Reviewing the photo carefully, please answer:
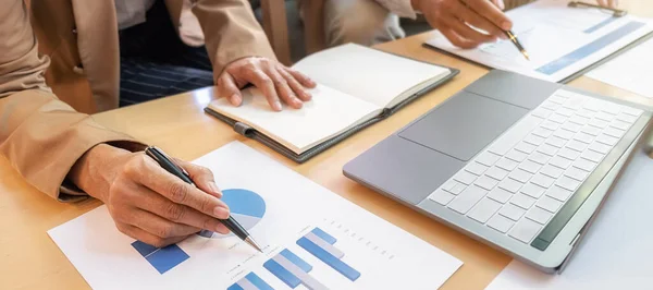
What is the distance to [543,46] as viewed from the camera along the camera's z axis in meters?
0.95

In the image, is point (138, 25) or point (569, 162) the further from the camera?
point (138, 25)

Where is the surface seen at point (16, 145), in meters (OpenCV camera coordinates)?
(-0.41, 0.00, 0.66)

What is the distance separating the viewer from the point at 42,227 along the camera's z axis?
0.57 metres

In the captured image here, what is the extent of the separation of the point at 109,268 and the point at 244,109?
0.34 metres

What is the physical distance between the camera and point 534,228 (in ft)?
1.59

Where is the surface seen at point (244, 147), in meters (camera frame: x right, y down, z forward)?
(-0.12, 0.00, 0.70)

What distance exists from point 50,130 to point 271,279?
0.38 metres

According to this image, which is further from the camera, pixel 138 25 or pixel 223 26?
pixel 138 25

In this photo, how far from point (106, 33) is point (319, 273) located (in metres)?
0.71

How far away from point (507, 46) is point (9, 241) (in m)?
0.87

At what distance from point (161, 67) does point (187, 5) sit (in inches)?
6.3

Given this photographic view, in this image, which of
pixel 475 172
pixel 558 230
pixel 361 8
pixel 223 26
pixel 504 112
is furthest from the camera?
pixel 361 8

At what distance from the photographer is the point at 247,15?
101 centimetres

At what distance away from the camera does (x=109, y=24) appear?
938 millimetres

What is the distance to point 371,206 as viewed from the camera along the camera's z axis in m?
0.57

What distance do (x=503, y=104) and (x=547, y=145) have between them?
132mm

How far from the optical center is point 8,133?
69 cm

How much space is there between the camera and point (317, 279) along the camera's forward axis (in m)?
0.47

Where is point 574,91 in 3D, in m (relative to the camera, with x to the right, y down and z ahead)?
(0.37, -0.08, 0.74)

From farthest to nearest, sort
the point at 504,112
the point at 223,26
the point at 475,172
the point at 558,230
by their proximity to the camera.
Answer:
the point at 223,26
the point at 504,112
the point at 475,172
the point at 558,230

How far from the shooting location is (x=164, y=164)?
55cm

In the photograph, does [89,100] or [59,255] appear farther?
[89,100]
